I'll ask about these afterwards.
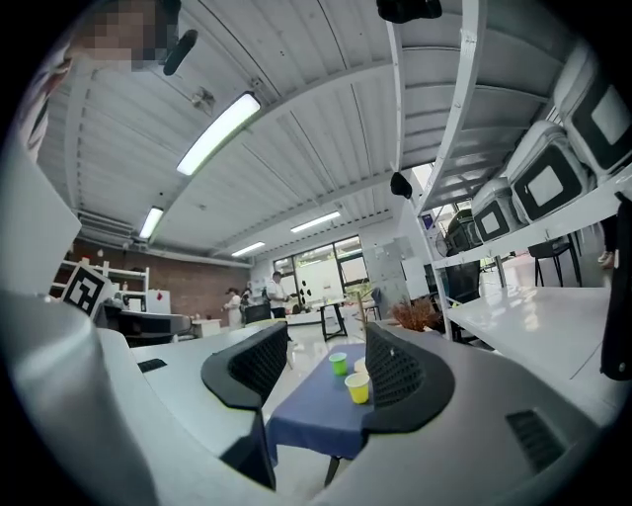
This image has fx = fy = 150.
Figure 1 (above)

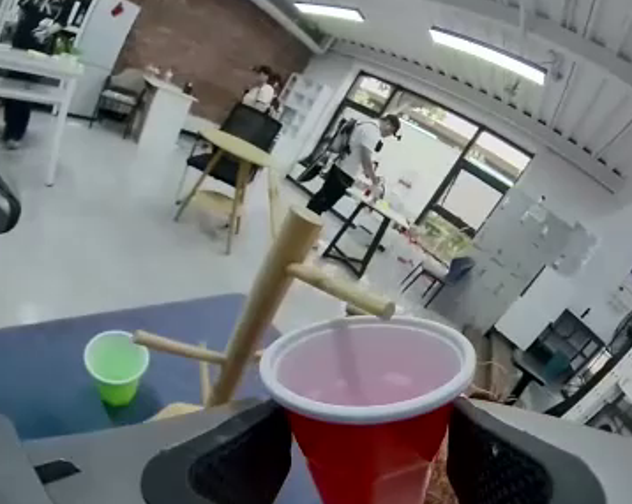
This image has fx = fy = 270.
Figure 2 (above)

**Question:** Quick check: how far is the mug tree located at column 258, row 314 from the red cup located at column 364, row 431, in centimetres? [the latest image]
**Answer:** 11 cm

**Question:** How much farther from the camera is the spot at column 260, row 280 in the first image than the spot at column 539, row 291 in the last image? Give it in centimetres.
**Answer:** 259 cm

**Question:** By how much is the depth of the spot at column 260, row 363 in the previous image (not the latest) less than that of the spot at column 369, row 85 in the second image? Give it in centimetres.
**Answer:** 426 cm

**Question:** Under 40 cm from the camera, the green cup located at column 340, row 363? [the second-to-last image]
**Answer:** No

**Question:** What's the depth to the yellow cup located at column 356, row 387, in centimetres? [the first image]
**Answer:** 33 cm

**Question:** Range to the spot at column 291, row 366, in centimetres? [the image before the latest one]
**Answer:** 184 cm

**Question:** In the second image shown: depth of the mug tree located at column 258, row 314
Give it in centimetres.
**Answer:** 16 cm

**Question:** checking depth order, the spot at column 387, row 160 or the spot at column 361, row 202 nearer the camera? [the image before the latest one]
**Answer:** The spot at column 387, row 160

